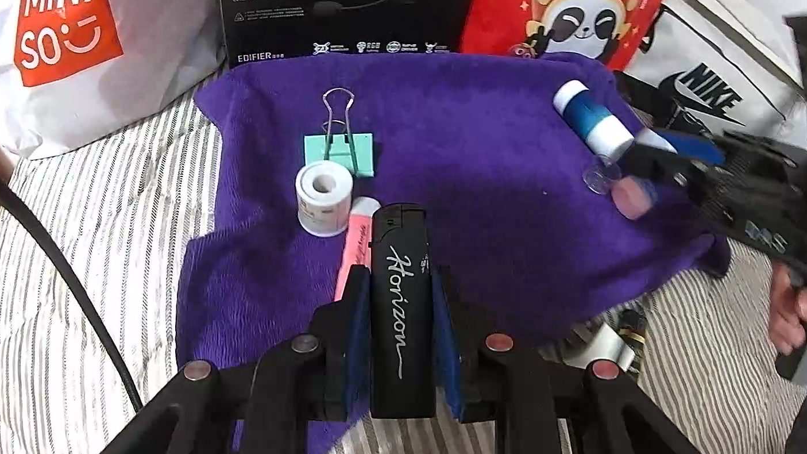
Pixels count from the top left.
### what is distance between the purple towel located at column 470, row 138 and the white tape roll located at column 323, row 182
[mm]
Around 123mm.

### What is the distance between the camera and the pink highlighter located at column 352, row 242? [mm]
Around 173mm.

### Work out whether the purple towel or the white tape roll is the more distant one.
The purple towel.

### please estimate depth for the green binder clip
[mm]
Around 208mm.

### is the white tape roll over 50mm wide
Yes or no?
No.

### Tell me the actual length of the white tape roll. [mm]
Around 40mm.

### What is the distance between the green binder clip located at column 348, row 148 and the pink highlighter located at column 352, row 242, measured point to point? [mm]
Around 61mm.

